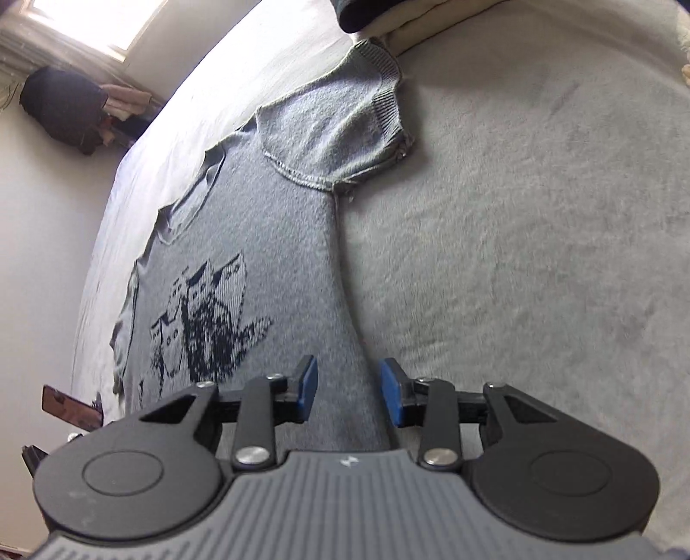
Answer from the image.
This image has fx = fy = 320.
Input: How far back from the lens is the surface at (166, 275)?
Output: About 39.4 centimeters
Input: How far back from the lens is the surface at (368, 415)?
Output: About 15.8 centimeters
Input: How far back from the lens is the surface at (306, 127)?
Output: About 27.8 centimeters
